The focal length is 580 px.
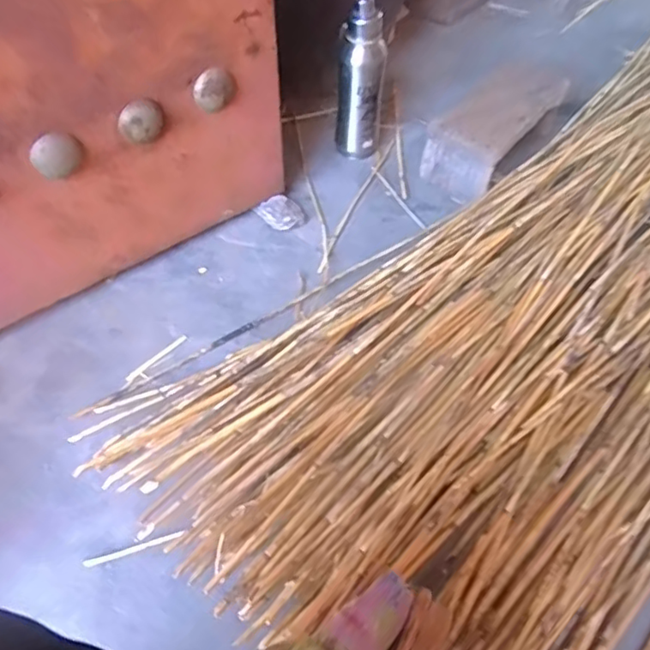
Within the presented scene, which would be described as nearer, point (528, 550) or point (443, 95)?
point (528, 550)

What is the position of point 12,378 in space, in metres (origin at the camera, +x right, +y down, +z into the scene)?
(-0.465, 0.080, 0.863)

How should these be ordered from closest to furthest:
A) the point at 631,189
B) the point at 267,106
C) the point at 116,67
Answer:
the point at 116,67 → the point at 267,106 → the point at 631,189

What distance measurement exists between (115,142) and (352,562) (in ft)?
1.99

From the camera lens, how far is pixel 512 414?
766mm

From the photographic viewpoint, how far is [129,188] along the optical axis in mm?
835

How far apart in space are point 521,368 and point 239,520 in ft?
1.41

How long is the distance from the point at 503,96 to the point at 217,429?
2.699 feet

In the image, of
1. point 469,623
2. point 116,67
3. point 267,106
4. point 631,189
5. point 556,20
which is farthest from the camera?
point 556,20

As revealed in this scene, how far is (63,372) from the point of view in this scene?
2.843ft

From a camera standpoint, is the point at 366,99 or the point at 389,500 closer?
the point at 389,500

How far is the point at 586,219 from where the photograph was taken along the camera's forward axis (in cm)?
94.5

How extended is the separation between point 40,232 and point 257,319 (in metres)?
0.33

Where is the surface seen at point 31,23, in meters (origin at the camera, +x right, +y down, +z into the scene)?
(-0.314, -0.322, 0.619)

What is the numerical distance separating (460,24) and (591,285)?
2.890 feet

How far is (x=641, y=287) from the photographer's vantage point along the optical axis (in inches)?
34.63

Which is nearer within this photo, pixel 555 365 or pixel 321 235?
pixel 555 365

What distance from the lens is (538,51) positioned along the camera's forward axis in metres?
1.39

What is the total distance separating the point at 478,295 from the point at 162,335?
19.18 inches

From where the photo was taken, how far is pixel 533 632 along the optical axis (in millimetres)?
644

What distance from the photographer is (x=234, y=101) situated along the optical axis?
2.779 ft

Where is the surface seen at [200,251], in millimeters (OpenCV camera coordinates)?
(-216, -127, 1004)

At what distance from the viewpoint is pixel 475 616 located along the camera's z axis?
0.64 metres
